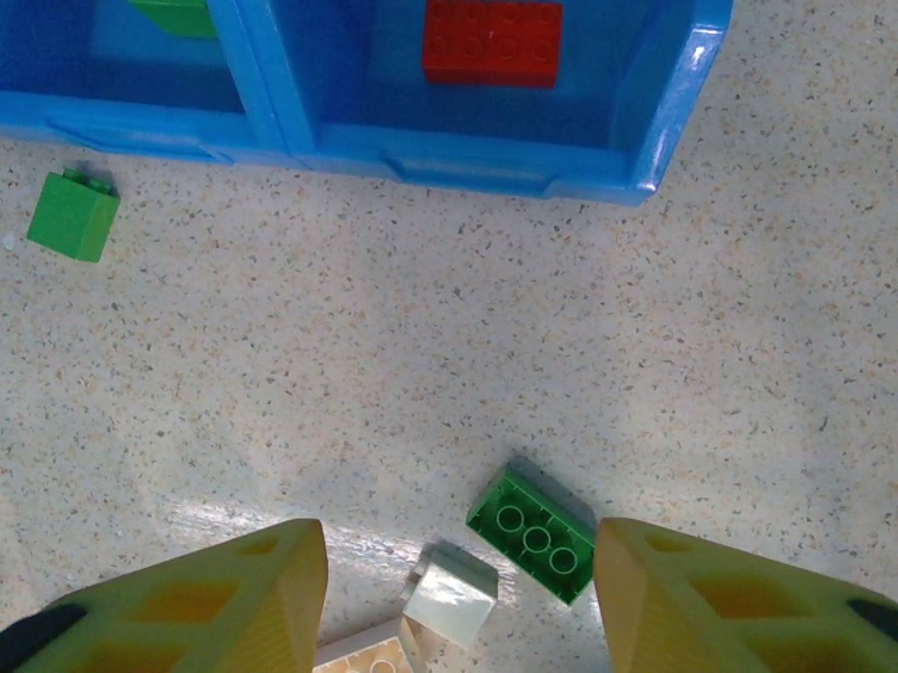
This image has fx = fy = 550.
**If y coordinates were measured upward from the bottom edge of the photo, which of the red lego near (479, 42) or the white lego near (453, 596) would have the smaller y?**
The white lego

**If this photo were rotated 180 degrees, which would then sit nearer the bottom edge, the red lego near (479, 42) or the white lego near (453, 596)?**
The red lego

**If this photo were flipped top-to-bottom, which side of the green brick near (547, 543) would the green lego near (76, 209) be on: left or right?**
Left

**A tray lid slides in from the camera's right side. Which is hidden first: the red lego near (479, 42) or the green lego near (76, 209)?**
The red lego

